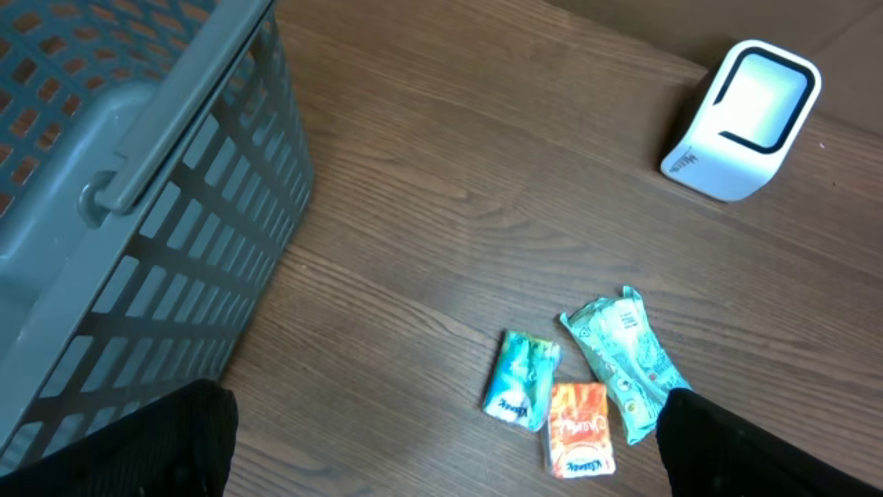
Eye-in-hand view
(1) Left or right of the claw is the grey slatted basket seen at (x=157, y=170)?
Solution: left
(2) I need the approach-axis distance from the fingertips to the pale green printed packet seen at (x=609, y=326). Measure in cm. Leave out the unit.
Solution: 26.4
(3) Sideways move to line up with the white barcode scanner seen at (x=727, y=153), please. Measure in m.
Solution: right: 0.262
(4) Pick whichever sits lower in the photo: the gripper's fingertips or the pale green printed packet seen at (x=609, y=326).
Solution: the gripper's fingertips
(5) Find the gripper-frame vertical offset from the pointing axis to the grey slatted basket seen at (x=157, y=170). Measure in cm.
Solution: up: 2.7
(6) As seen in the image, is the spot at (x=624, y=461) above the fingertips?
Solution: no
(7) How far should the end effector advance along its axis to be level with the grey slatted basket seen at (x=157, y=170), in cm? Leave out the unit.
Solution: 8.8
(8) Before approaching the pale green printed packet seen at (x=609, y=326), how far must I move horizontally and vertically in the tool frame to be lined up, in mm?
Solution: right: 150 / down: 168
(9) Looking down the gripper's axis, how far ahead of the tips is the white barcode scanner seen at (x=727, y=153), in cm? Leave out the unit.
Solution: 33.7
